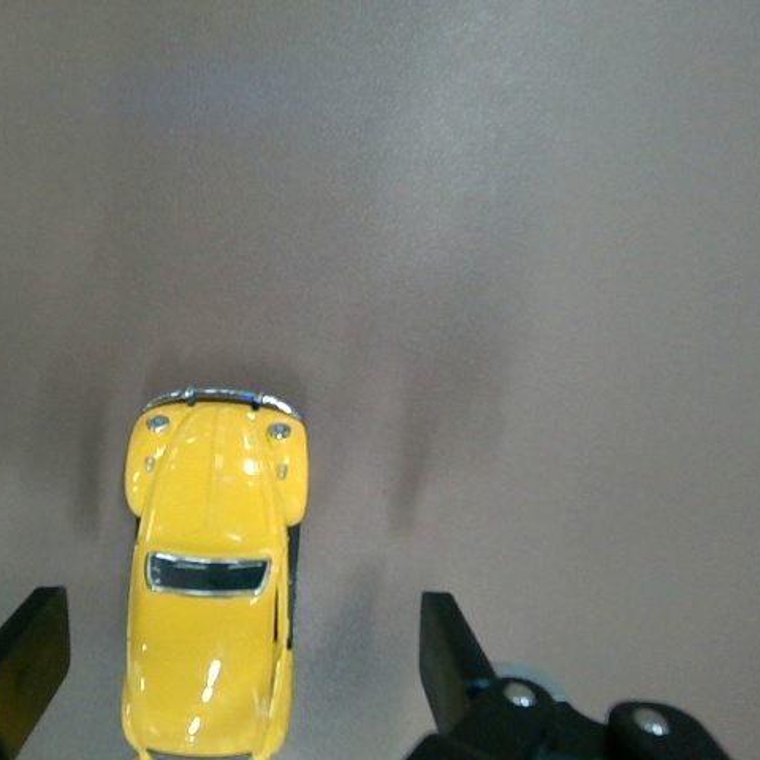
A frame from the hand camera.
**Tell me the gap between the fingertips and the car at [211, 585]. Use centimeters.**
2.8 cm.

